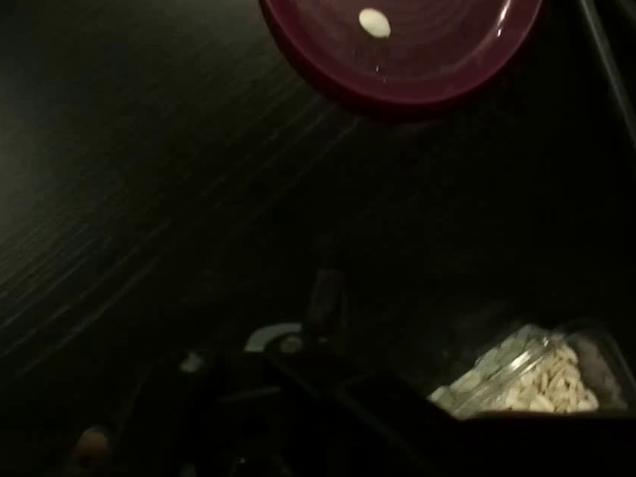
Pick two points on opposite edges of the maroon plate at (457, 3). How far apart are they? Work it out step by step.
True size ~ 16.0 cm
Opposite edges: (275, 32), (528, 32)
Size in the image = 528 - 275 = 253 px
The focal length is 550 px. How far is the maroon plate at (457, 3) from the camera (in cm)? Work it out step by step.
Depth = focal length * true size / size in the image = 550 * 16.0 / 253 = 34.8 cm
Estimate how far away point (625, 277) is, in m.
0.423
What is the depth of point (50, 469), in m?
0.349
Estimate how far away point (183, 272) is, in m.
0.347
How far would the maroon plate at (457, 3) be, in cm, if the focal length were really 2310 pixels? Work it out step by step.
Depth = focal length * true size / size in the image = 2310 * 16.0 / 253 = 146.1 cm
